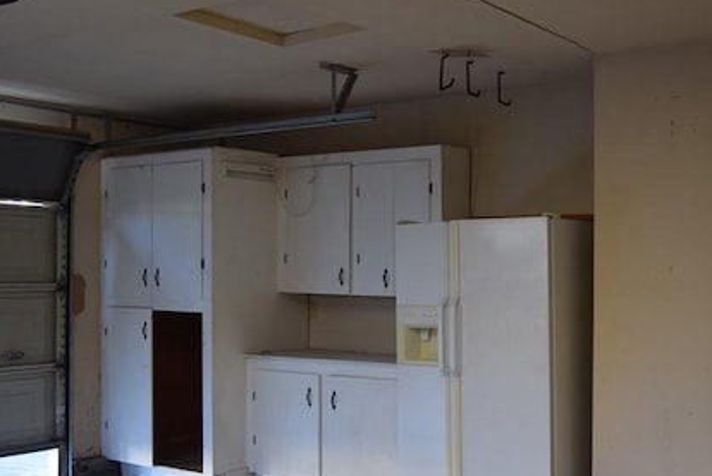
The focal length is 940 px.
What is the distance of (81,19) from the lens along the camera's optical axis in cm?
424

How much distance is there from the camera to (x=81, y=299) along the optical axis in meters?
6.65

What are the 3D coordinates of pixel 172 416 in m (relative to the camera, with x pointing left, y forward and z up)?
(1.34, 6.84, -1.31)

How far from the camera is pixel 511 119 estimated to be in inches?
230

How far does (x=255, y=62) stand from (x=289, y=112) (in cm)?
159

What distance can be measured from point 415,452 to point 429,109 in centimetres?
231

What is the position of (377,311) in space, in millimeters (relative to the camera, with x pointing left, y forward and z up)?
(-147, 6389, -506)

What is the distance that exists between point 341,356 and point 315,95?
66.8 inches

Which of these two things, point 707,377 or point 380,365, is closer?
point 707,377

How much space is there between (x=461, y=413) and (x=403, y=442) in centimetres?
43

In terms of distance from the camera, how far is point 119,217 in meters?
6.67

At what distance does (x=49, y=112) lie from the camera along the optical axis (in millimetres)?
6440

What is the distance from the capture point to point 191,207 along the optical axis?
20.4 ft

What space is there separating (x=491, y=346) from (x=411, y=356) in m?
0.51

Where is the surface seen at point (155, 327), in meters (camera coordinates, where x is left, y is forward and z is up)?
(1.38, 6.49, -0.62)

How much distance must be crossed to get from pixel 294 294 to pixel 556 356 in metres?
2.36

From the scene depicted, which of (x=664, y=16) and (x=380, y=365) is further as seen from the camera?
(x=380, y=365)

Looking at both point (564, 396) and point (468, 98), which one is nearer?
point (564, 396)

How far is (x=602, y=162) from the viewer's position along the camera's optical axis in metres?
4.80

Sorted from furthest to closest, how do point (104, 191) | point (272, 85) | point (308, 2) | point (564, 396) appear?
point (104, 191) → point (272, 85) → point (564, 396) → point (308, 2)

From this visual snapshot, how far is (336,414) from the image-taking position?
5.82m

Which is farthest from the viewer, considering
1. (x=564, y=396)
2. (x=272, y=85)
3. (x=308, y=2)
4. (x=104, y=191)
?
(x=104, y=191)

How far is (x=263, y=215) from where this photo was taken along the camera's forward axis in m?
6.42
